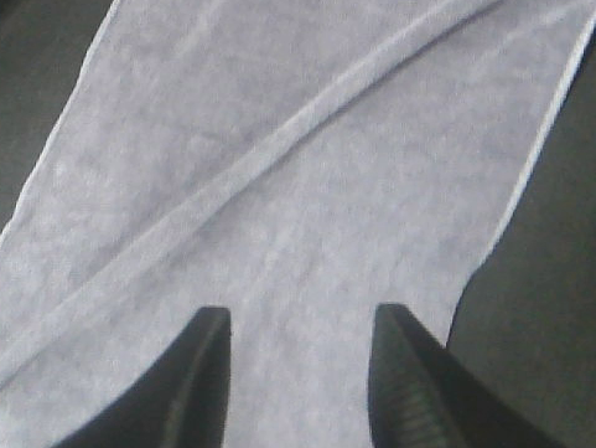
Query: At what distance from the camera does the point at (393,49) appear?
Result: I'd estimate 36.9cm.
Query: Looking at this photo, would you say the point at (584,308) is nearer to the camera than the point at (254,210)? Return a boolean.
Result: True
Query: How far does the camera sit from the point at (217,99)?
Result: It's roughly 39.6cm from the lens.
